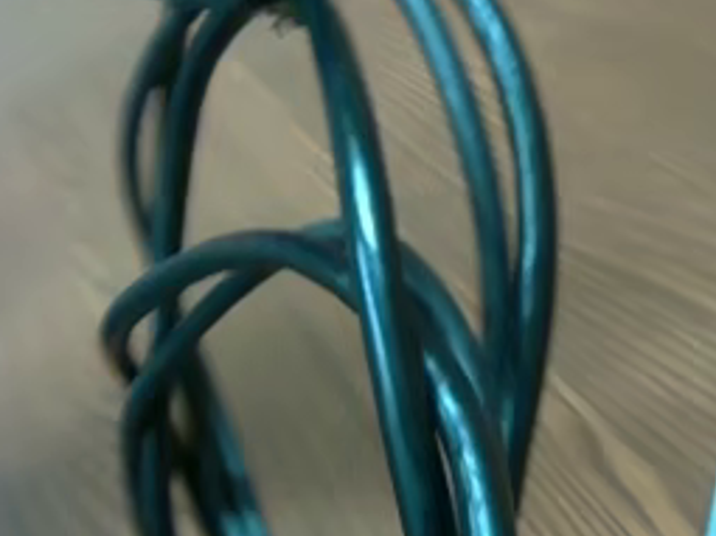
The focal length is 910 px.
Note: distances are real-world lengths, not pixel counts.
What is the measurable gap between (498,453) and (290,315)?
0.407 meters

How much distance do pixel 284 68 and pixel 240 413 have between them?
1.236 feet

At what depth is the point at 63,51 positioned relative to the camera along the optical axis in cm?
91.2

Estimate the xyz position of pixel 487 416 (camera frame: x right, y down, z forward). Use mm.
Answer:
(14, 16, 94)

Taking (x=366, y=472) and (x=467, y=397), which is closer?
(x=467, y=397)

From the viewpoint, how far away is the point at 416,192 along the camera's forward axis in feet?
1.767

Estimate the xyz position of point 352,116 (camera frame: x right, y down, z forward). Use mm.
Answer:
(0, -18, 112)

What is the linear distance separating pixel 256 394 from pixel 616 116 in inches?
9.97

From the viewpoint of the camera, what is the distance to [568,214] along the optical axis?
0.463 metres

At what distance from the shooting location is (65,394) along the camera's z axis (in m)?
0.526

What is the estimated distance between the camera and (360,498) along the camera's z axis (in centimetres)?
37.7

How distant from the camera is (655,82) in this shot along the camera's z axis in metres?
0.526

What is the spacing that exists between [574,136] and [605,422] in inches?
8.45

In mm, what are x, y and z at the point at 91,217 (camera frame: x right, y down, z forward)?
(-184, -34, 687)

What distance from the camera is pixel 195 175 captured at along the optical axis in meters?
0.671

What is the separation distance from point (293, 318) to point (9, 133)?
0.502 metres

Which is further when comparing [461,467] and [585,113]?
[585,113]

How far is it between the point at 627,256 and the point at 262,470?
195mm

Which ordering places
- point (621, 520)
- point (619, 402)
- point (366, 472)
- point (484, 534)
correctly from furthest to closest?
point (366, 472) → point (619, 402) → point (621, 520) → point (484, 534)

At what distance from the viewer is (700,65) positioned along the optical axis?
1.704 feet

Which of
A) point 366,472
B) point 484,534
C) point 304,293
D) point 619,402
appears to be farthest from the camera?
point 304,293

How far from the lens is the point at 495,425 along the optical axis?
0.307 ft

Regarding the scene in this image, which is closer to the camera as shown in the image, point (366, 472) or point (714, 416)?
point (714, 416)
